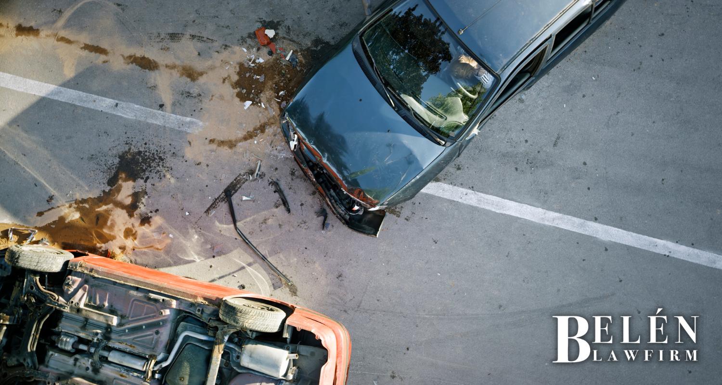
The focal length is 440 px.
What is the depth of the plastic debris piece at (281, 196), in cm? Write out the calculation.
Endpoints: (270, 179), (291, 212)
Actual span ≈ 42.6 cm
Span in the image = √((291 − 270)² + (212 − 179)²) = 39 px
Depth = focal length × actual span / span in the image = 440 × 42.6 / 39 = 480.6 cm
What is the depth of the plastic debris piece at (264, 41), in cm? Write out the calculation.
Endpoints: (258, 27), (274, 53)
Actual span ≈ 34.0 cm
Span in the image = √((274 − 258)² + (53 − 27)²) = 31 px
Depth = focal length × actual span / span in the image = 440 × 34.0 / 31 = 482.6 cm
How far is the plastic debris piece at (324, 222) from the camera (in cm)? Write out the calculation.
Endpoints: (320, 207), (326, 228)
Actual span ≈ 23.9 cm
Span in the image = √((326 − 320)² + (228 − 207)²) = 22 px
Depth = focal length × actual span / span in the image = 440 × 23.9 / 22 = 478.0 cm
